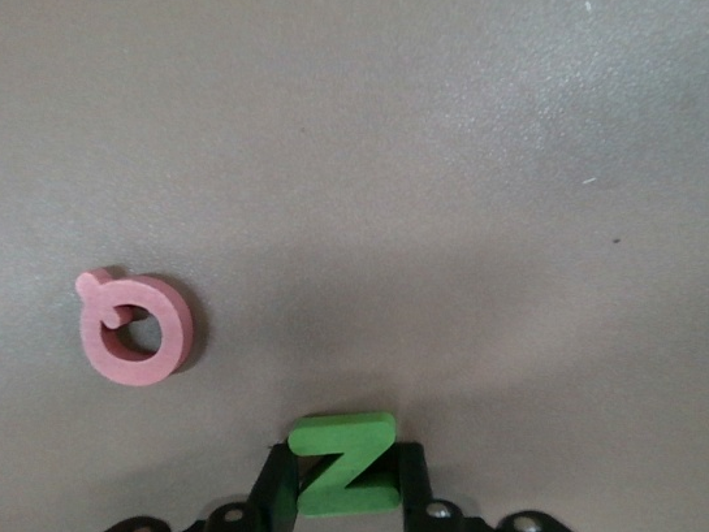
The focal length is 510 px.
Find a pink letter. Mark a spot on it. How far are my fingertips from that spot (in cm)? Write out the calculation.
Where the fingertips would meet: at (347, 470), depth ≈ 16.4 cm
Pink letter: at (109, 298), depth ≈ 14.7 cm
Ahead = object depth - fingertip depth = 14.7 - 16.4 = -1.7 cm
Right of the fingertips ≈ -6.8 cm
Down from the fingertips ≈ -5.6 cm
Total distance = √(ahead² + right² + down²) = √((-1.7)² + (-6.8)² + (-5.6)²) = 9.0 cm
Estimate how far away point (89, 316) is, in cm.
14.8
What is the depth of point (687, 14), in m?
0.131
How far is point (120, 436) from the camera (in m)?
0.163
